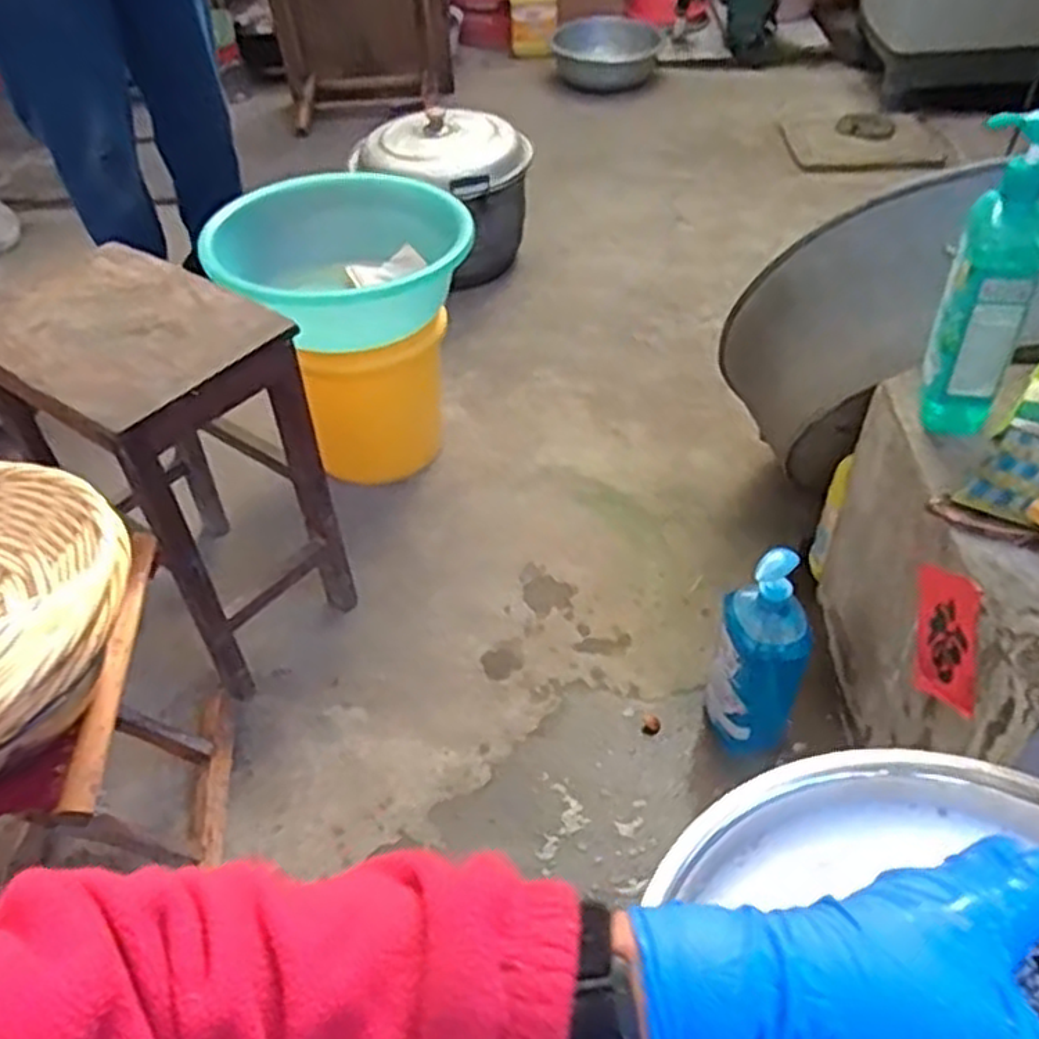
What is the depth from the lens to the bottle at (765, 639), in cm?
99.9
